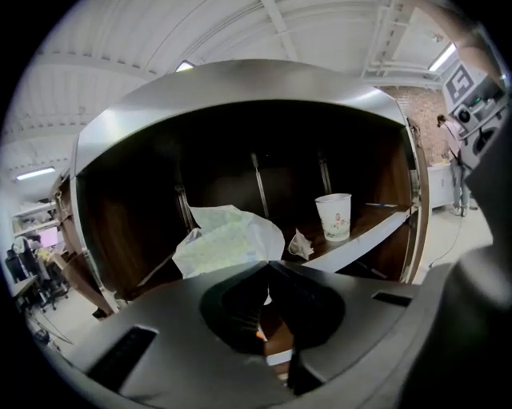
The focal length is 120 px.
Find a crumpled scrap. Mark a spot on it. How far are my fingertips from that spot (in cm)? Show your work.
Where the fingertips would meet: pixel (268, 258), depth ≈ 11.0 cm
Crumpled scrap: pixel (301, 246), depth ≈ 19.7 cm
Forward = object depth - fingertip depth = 19.7 - 11.0 = 8.7 cm
Right of the fingertips ≈ 6.3 cm
Down from the fingertips ≈ 2.3 cm
Distance = sqrt(forward^2 + right^2 + down^2) = sqrt(8.7^2 + 6.3^2 + 2.3^2) = 11.0 cm
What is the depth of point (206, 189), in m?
0.450
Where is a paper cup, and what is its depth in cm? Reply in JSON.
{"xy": [334, 215], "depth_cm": 19.8}
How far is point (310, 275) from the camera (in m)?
0.067
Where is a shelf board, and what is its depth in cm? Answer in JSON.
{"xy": [367, 239], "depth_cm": 18.1}
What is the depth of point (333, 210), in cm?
19.7
